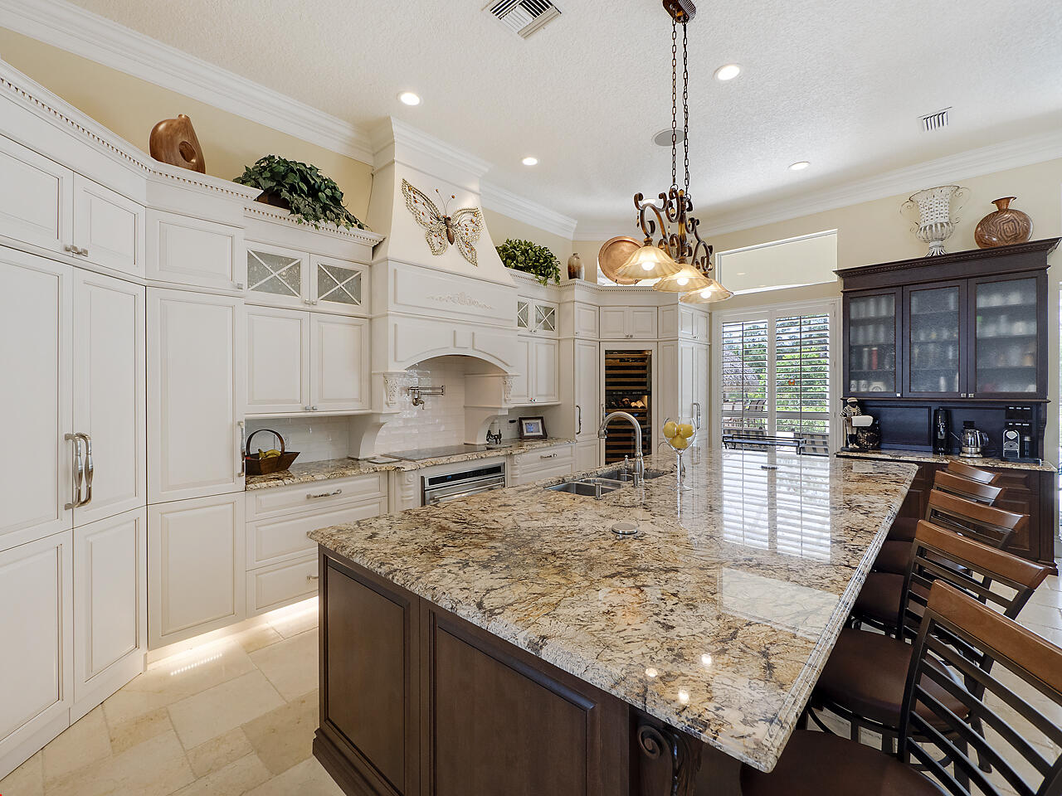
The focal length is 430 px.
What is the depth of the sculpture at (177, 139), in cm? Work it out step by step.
Edges: (180, 114), (180, 167)
Physical span ~ 30.7 cm
Span in the image = 167 - 114 = 53 px
Depth = focal length * physical span / span in the image = 430 * 30.7 / 53 = 249.1 cm
